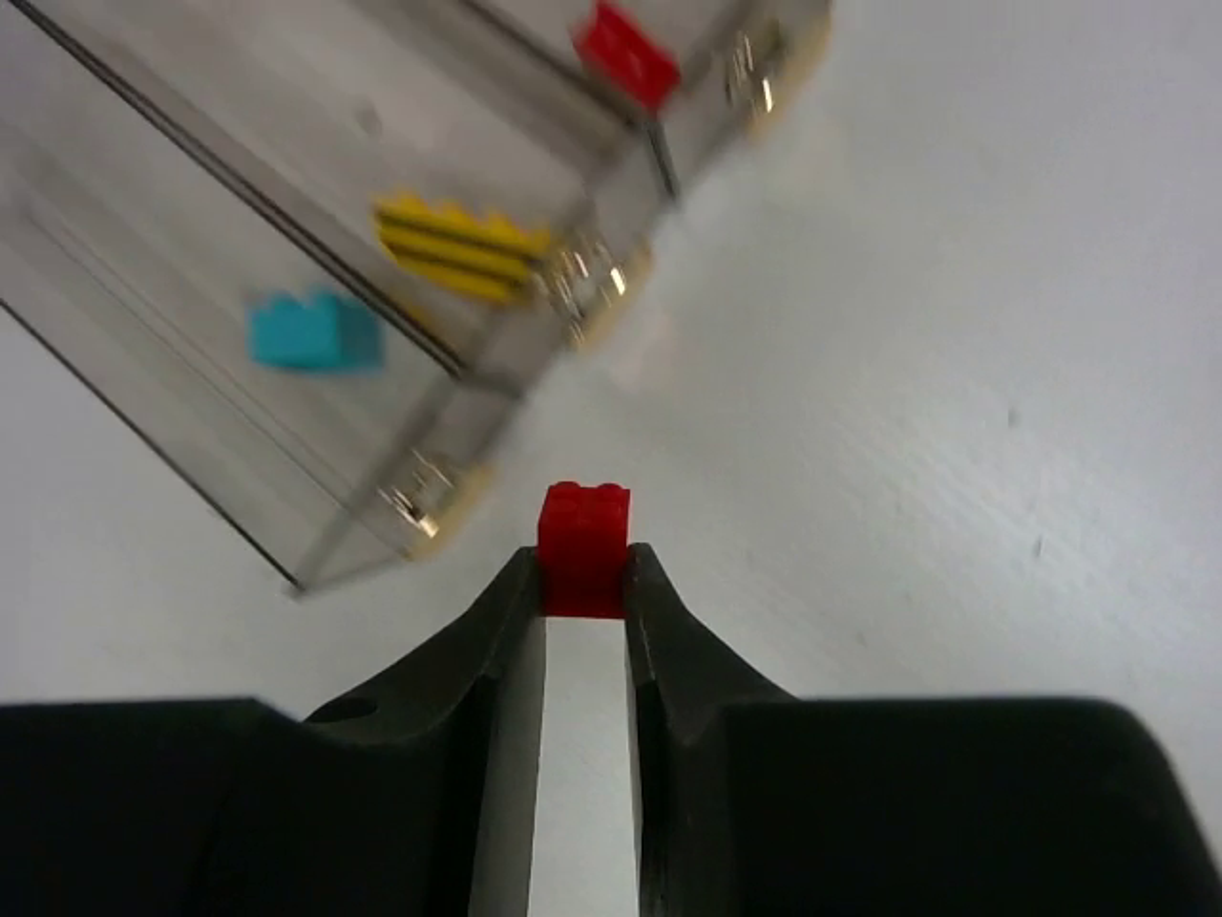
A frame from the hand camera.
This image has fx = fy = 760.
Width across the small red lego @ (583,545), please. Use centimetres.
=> 1.7 centimetres
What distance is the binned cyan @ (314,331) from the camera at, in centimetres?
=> 24.0 centimetres
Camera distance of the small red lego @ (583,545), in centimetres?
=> 13.6 centimetres
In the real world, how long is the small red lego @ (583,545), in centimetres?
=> 2.4 centimetres
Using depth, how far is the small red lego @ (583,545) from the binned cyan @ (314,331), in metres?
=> 0.149 metres
